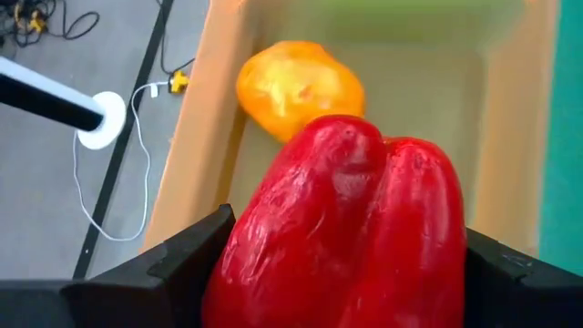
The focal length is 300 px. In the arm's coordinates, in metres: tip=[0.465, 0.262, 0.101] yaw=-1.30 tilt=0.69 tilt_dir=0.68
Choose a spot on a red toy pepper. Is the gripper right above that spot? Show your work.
Red toy pepper: pixel (351, 227)
Going straight down, the gripper lands at: (321, 218)
Error right in the picture ≈ 0.015 m
Error up in the picture ≈ -0.005 m
Picture right, in the arm's axes = (cos(yaw), sin(yaw)) = (cos(-1.30), sin(-1.30)) = (0.267, -0.964)
Picture up, in the arm's axes = (-sin(yaw), cos(yaw)) = (0.964, 0.267)
Move = error right * picture right + error up * picture up = 0.015 * (0.267, -0.964) + (-0.005) * (0.964, 0.267) = (-0.001, -0.016) m
Target = tip + move = (0.465, 0.262) + (-0.001, -0.016) = (0.464, 0.246) m
Distance to move = sqrt((-0.001)^2 + (-0.016)^2) = 0.016 m
Lined up (within 0.02 m)? 0.016 < 0.02, so yes
